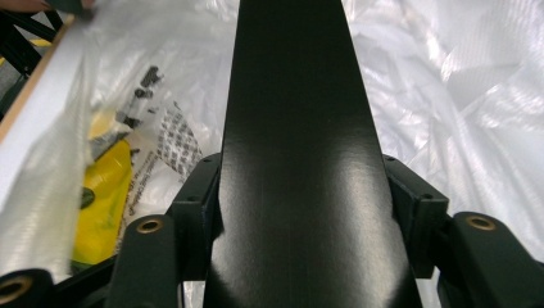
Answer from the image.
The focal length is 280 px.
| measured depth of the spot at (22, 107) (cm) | 21 |
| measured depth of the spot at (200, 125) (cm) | 18 |
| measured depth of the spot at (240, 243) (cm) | 6 |
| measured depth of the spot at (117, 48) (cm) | 16 |
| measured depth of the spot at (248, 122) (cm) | 8 |
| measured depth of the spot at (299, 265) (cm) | 6 |
